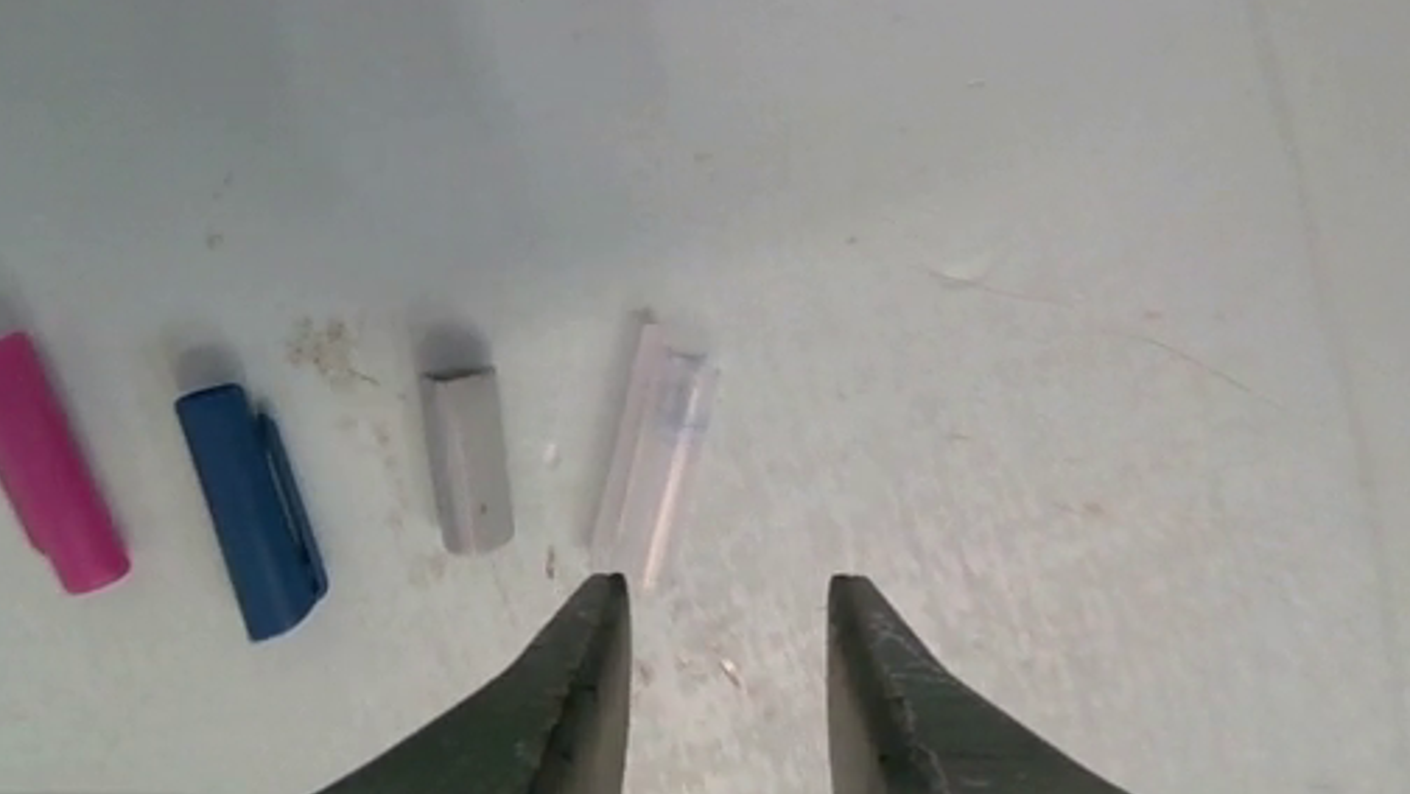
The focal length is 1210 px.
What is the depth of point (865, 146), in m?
0.20
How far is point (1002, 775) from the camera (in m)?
0.09
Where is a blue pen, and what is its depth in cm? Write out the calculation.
Pixel: (230, 431)
Endpoints: (216, 387), (293, 624)
Span in pixels = √((293 − 216)² + (624 − 387)²) = 249 px
Physical span ≈ 4.0 cm
Depth = focal length × physical span ÷ span in pixels = 1210 × 4.0 ÷ 249 = 19.4 cm
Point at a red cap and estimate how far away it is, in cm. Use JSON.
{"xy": [1, 376], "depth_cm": 18.1}
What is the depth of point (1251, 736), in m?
0.25
